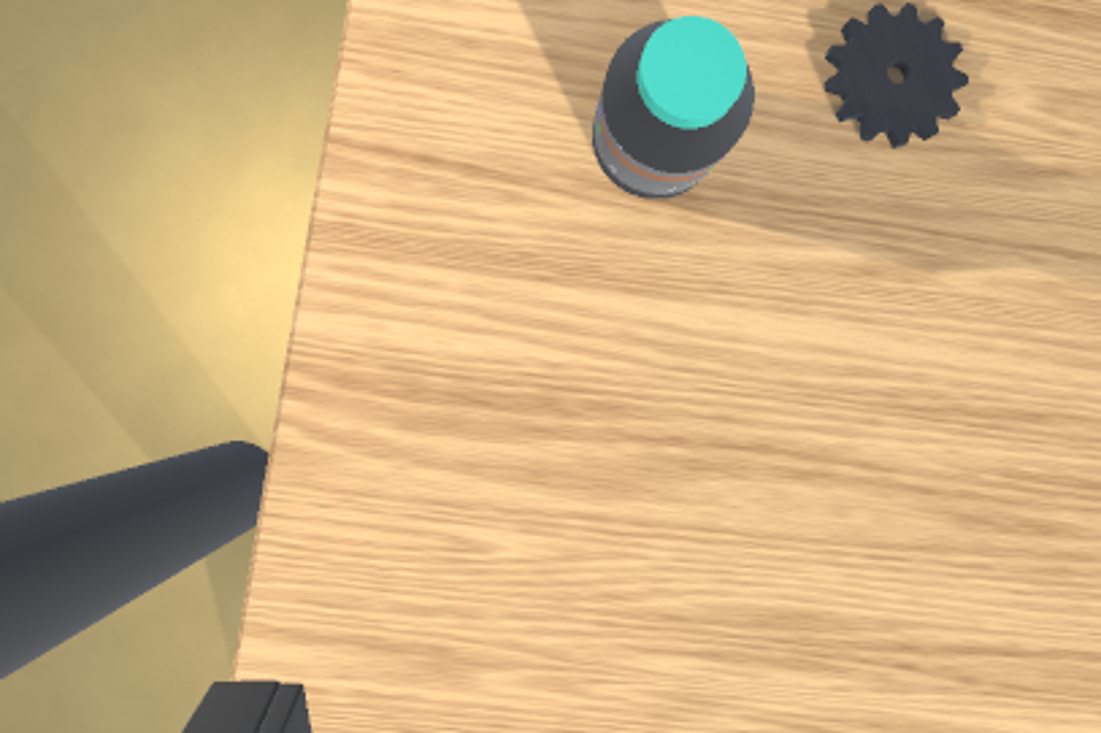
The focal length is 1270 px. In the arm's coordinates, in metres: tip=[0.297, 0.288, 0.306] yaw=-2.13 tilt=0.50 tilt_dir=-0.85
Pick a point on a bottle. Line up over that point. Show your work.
Bottle: pixel (672, 106)
Going straight down, the gripper lands at: (588, 465)
Gap right in the image ≈ 0.020 m
Gap up in the image ≈ 0.108 m
Image right, in the arm's axes = (cos(yaw), sin(yaw)) = (cos(-2.13), sin(-2.13)) = (-0.531, -0.848)
Image up, in the arm's axes = (-sin(yaw), cos(yaw)) = (0.848, -0.531)
Move = gap right × image right + gap up × image up = 0.020 × (-0.531, -0.848) + 0.108 × (0.848, -0.531) = (0.081, -0.074) m
Target = tip + move = (0.297, 0.288) + (0.081, -0.074) = (0.378, 0.214) m
Distance to move = √(0.081² + (-0.074)²) = 0.110 m
Lined up before the move (within 0.02 m)? 0.110 ≥ 0.02, so no
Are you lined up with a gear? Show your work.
Gear: pixel (910, 58)
Going straight down, the gripper lands at: (588, 465)
Gap right in the image ≈ 0.121 m
Gap up in the image ≈ 0.148 m
Image right, in the arm's axes = (cos(yaw), sin(yaw)) = (cos(-2.13), sin(-2.13)) = (-0.531, -0.848)
Image up, in the arm's axes = (-sin(yaw), cos(yaw)) = (0.848, -0.531)
Move = gap right × image right + gap up × image up = 0.121 × (-0.531, -0.848) + 0.148 × (0.848, -0.531) = (0.061, -0.181) m
Target = tip + move = (0.297, 0.288) + (0.061, -0.181) = (0.358, 0.107) m
Distance to move = √(0.061² + (-0.181)²) = 0.191 m
Lined up (within 0.02 m)? 0.191 ≥ 0.02, so no
